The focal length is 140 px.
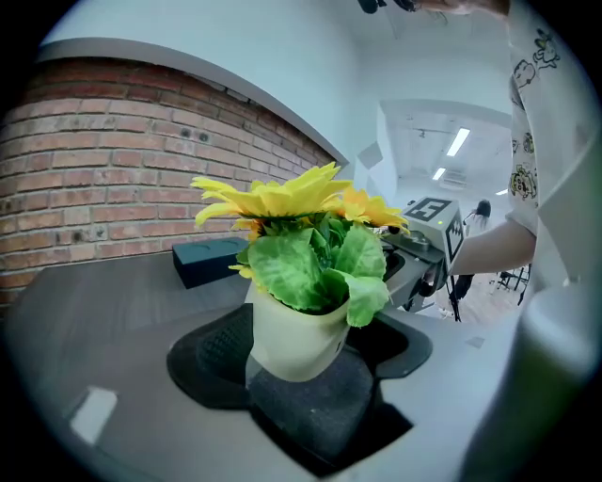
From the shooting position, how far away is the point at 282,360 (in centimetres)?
7.5

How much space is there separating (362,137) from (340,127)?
26.3cm

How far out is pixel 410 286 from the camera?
0.384 feet

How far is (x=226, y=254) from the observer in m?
0.344

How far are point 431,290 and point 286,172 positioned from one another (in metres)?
0.816

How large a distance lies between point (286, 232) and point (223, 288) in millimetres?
320

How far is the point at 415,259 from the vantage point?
144 millimetres

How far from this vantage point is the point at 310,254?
7.9cm

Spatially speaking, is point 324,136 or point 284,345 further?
point 324,136

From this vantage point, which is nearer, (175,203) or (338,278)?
(338,278)

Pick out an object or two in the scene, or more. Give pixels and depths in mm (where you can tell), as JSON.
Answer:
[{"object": "brick wall", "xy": [94, 159]}, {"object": "pot", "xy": [293, 345], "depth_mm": 72}]

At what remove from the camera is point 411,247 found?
0.159m

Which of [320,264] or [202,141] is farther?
[202,141]

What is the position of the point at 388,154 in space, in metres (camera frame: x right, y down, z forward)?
(1.782, -1.733, 2.455)

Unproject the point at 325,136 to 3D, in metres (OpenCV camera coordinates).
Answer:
(0.143, -0.621, 0.760)

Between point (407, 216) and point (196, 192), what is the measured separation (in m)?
0.630

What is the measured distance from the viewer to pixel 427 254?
0.137 metres

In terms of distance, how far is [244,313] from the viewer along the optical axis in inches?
2.81
